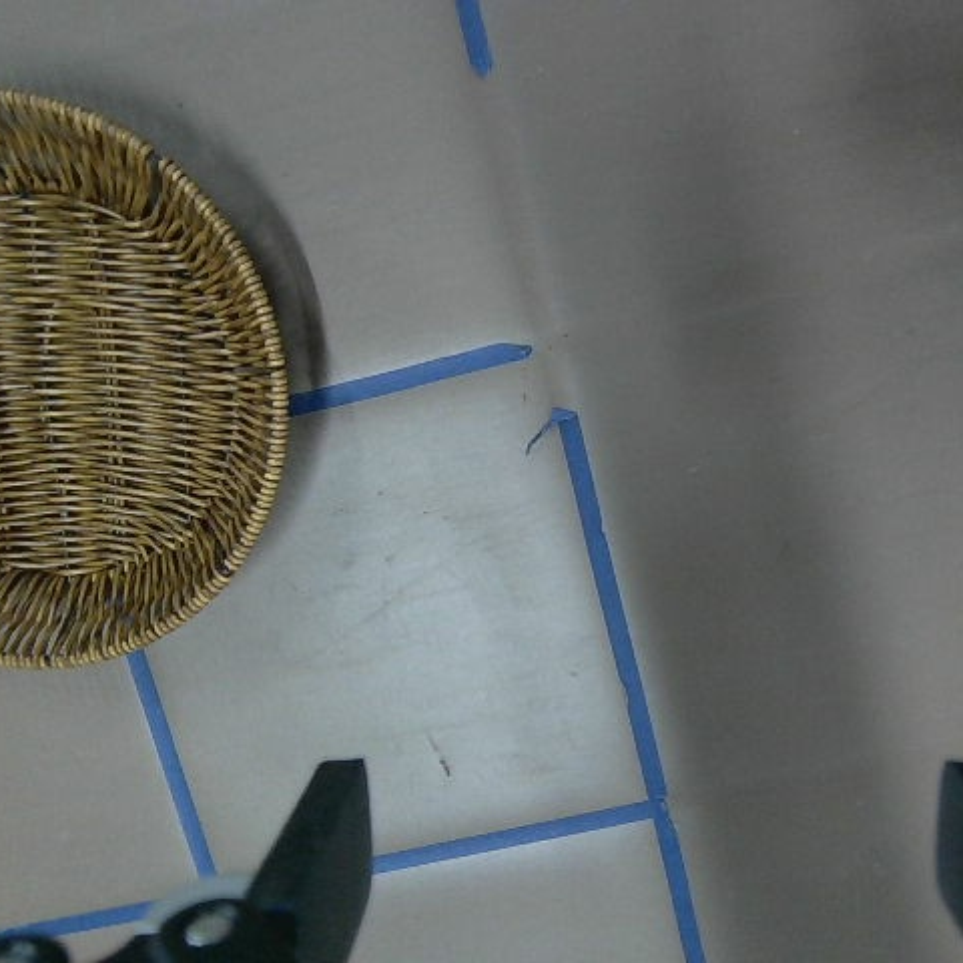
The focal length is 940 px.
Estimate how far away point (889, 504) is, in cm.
43.4
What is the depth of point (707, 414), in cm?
43.0
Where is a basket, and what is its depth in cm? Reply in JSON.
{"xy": [111, 400], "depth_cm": 43.1}
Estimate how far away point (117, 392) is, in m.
0.431
